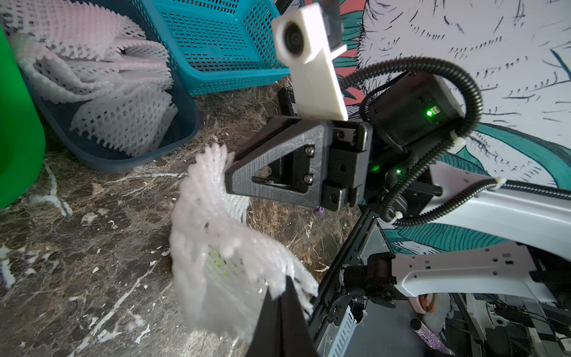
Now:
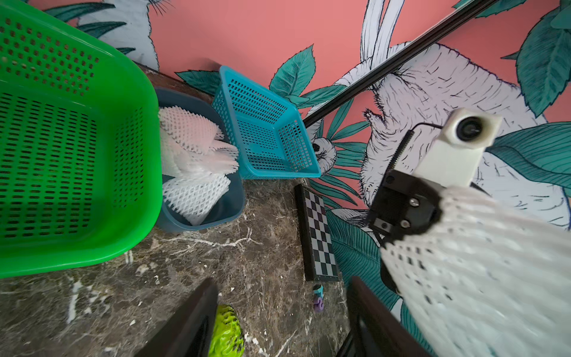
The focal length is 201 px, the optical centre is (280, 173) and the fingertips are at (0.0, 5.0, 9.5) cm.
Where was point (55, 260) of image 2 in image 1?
out of view
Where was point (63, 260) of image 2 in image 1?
out of view
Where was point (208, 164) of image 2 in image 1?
[117, 75]
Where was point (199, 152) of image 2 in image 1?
[92, 57]
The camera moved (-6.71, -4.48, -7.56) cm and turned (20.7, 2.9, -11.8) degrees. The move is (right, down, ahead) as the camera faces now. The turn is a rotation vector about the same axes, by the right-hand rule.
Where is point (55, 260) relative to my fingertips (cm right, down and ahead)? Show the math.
Match in image 1: out of view, so can't triangulate
Depth by eye ≈ 16.5 cm
Right of the camera ≈ -18.6 cm
Down from the camera ≈ 6.7 cm
From the fingertips = (right, down, depth) - fingertips = (-18.6, 6.7, 16.5) - (0.0, 5.0, 9.5) = (-18.6, 1.7, 7.0) cm
Is that point where the fingertips would close? no
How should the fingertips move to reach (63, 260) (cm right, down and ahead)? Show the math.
Match in image 1: out of view, so can't triangulate
Depth by eye ≈ 16.8 cm
Right of the camera ≈ -18.3 cm
Down from the camera ≈ 6.9 cm
From the fingertips = (right, down, depth) - fingertips = (-18.3, 6.9, 16.8) - (0.0, 5.0, 9.5) = (-18.3, 1.9, 7.3) cm
Is that point where the fingertips would close? no
